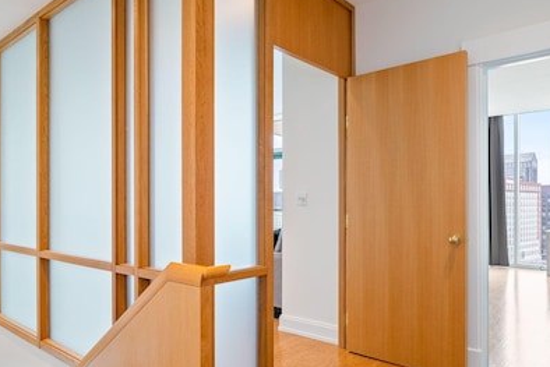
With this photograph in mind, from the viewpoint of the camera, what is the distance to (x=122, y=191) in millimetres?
2636

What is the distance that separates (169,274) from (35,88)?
2.70 m

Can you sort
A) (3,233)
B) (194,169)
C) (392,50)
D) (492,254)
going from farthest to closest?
(492,254), (3,233), (392,50), (194,169)

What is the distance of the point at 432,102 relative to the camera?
260cm

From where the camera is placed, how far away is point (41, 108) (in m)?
3.42

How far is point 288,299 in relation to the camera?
11.6 ft

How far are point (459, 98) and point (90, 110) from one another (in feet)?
7.85

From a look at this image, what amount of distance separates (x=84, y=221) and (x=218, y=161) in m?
1.32

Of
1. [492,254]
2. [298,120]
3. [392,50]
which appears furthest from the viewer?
[492,254]

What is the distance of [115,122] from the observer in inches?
106

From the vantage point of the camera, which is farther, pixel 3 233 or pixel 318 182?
pixel 3 233

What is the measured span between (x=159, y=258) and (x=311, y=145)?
1573mm

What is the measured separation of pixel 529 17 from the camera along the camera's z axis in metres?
2.42

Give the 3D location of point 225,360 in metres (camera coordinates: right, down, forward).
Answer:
(-0.26, 0.95, 2.20)

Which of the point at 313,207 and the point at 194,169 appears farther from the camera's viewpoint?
the point at 313,207

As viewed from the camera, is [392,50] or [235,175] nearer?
[235,175]

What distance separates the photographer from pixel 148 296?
1.81 m

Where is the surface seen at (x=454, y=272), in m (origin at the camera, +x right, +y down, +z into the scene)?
(1.08, 0.54, 2.45)

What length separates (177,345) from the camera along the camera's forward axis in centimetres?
166

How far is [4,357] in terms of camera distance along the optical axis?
156 inches

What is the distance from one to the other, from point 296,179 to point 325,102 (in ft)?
2.15

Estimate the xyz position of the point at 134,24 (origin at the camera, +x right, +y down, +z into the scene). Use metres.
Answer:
(-0.80, -0.91, 2.60)

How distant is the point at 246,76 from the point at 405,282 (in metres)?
1.61
